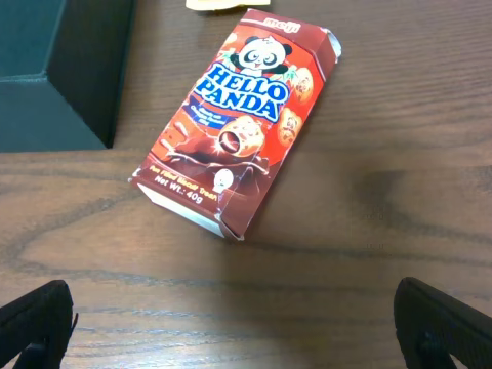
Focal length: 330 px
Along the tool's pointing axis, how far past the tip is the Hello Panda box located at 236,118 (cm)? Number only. 11.4
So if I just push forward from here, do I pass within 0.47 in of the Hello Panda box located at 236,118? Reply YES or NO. NO
